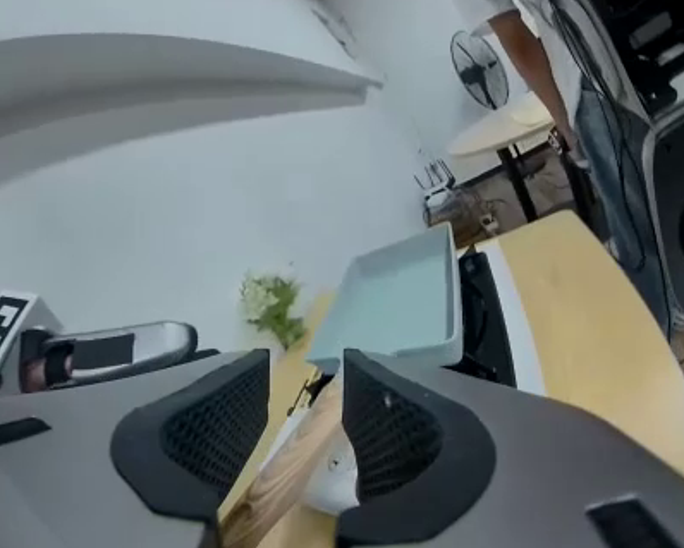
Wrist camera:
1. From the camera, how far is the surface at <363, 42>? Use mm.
About 2047 mm.
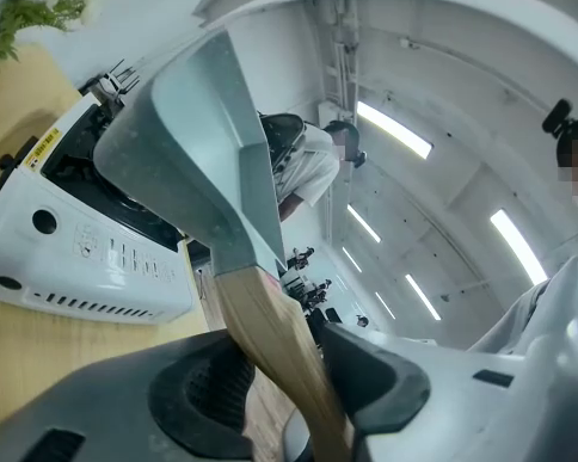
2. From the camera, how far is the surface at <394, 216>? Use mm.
About 3913 mm.
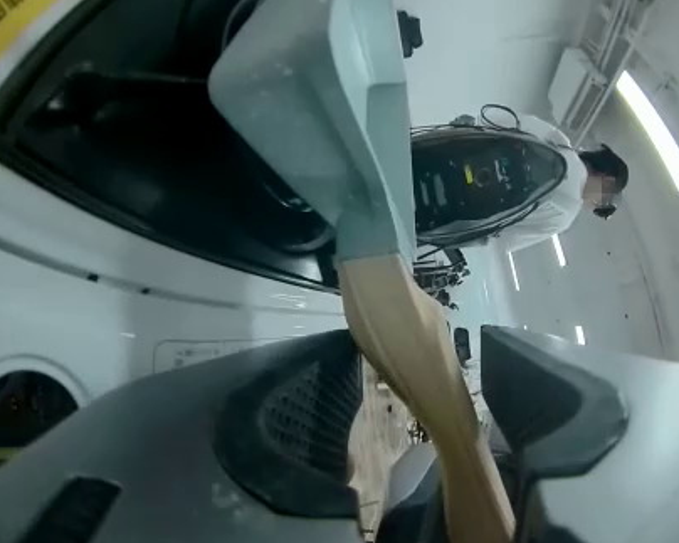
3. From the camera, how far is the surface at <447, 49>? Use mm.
About 1976 mm.
